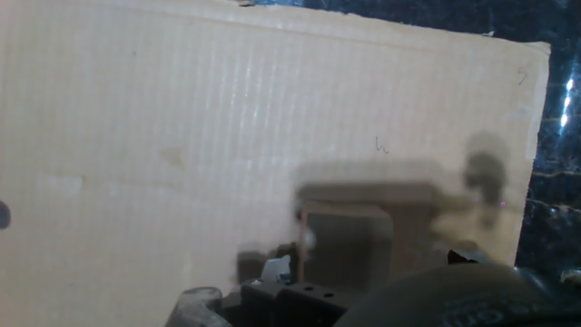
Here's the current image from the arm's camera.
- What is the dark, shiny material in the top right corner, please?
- A glossy dark surface, possibly a polished stone countertop
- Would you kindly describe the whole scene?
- A pale, ridged sheet that looks like cardboard lies on a dark, glossy surface and fills most of the view. Parts of what seems to be a gripper or robot appear along the bottom edge, with shadows falling on the sheet near them. The image is rather blurry, and there are a few small marks on the sheet.
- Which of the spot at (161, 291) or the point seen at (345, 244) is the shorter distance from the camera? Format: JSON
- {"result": "point seen at (345, 244)"}
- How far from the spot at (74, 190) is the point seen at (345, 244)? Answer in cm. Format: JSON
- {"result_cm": 17.9}
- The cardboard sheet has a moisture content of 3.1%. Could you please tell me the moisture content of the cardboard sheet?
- The cardboard sheet's moisture content is 3.1%.
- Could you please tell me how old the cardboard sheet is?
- I'm sorry, but the cardboard's age can't be told from this photo.
